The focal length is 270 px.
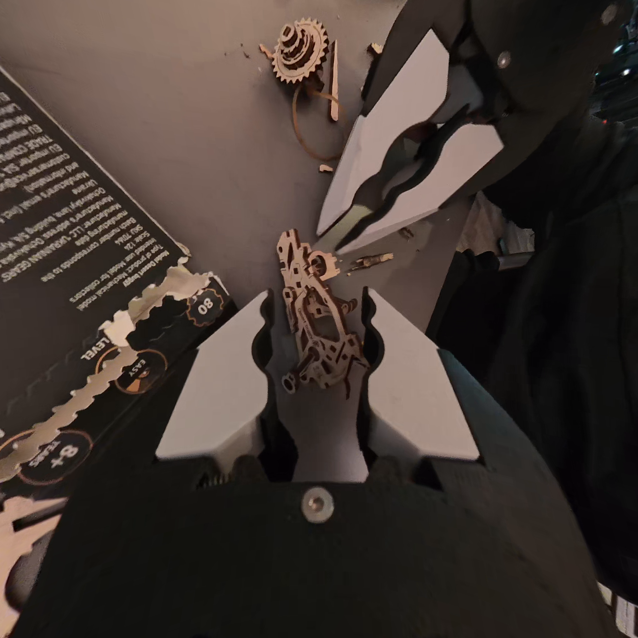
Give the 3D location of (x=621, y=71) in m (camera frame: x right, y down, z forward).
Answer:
(2.436, -1.992, 2.153)

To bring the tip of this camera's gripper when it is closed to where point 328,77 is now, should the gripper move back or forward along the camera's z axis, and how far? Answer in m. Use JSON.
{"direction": "forward", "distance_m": 0.037}

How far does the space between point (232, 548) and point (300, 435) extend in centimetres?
15.0

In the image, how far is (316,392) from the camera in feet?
0.643

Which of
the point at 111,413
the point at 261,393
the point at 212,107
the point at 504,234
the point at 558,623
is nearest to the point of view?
the point at 558,623

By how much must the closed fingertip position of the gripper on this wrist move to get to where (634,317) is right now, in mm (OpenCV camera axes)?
(236, 15, 49)

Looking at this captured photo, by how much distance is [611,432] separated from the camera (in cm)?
20.1

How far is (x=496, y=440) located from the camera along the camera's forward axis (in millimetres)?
64

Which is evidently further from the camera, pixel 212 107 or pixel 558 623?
pixel 212 107

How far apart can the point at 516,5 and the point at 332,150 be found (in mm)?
110

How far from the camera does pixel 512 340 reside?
0.248 m

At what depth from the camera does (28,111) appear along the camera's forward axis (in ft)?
0.265

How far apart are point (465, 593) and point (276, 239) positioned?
0.539 ft

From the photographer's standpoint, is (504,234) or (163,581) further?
(504,234)

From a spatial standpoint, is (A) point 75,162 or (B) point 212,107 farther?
(B) point 212,107

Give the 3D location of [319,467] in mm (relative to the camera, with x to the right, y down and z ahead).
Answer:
(1, 111, 201)

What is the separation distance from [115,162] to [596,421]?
1.135 ft

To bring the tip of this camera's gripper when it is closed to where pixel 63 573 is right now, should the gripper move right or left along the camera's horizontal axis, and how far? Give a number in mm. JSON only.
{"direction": "left", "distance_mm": 42}

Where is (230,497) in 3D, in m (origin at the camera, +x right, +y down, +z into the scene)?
(-0.017, 0.033, 0.050)

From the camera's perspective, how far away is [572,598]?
42 millimetres

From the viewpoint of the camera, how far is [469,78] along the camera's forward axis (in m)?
0.136

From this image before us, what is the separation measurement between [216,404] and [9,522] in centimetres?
10.1

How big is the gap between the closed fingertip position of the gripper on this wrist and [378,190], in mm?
130

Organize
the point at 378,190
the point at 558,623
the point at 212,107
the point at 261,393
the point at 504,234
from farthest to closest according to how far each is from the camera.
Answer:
the point at 504,234, the point at 378,190, the point at 212,107, the point at 261,393, the point at 558,623

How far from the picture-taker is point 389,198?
160 mm

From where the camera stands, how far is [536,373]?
9.20 inches

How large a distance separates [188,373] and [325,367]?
3.27 inches
